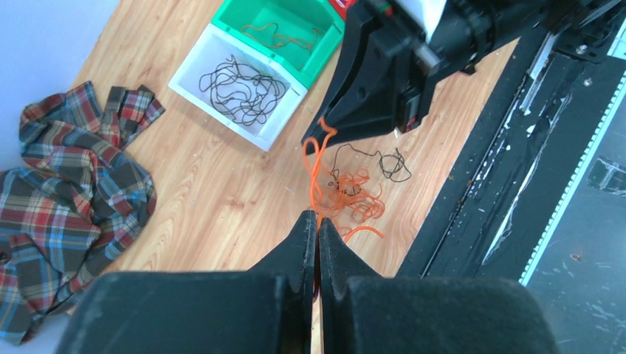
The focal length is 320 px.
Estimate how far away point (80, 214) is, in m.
0.541
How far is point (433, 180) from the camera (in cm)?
49.8
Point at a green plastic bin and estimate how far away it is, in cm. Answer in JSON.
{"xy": [305, 20], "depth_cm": 55.0}
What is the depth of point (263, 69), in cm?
51.7
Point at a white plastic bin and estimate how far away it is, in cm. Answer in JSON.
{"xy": [253, 99], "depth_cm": 55.0}
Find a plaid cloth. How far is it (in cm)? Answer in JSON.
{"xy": [79, 199], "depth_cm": 54.6}
